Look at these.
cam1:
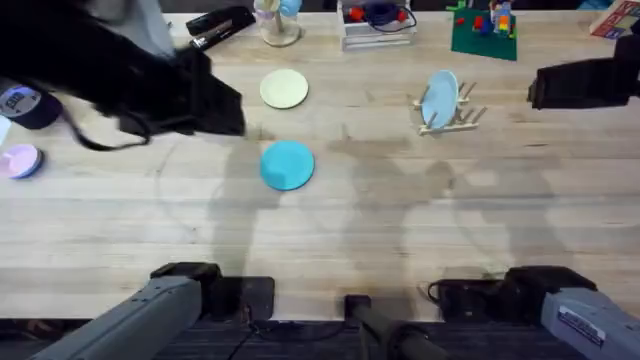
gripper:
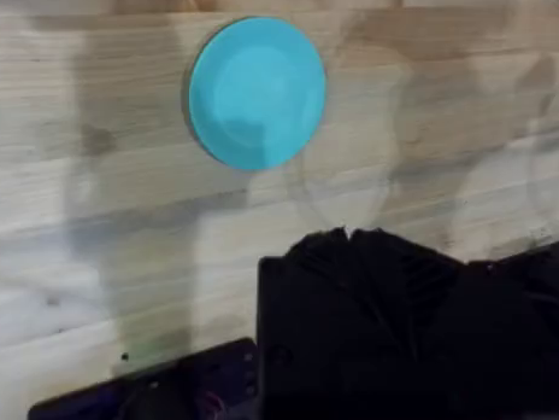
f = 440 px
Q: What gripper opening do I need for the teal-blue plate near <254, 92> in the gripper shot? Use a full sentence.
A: From the image, the width of the teal-blue plate near <254, 92> in the gripper shot is estimated at 11.8 cm.
